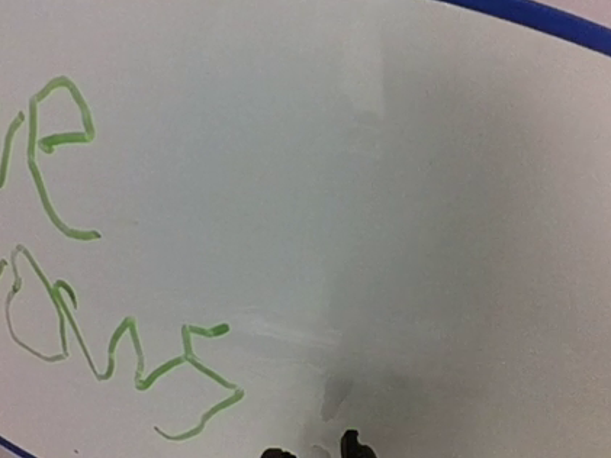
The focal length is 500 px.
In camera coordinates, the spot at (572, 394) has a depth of 5.7 in.
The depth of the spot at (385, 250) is 5.4 in.
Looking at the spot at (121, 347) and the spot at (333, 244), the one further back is the spot at (121, 347).
